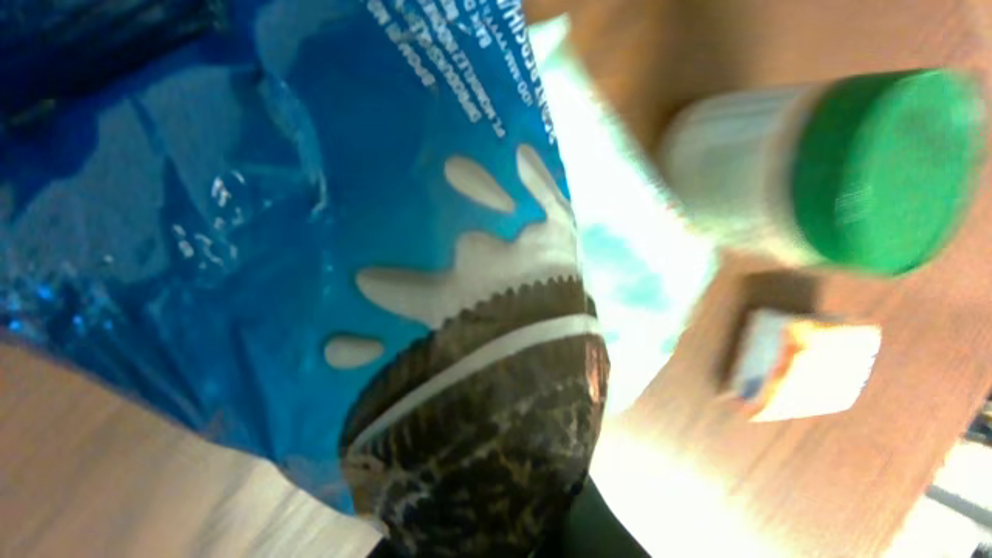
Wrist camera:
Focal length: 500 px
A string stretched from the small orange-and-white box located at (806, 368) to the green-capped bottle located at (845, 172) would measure 0.134m.
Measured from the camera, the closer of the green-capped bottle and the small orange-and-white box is the green-capped bottle.
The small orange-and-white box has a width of 0.070m.
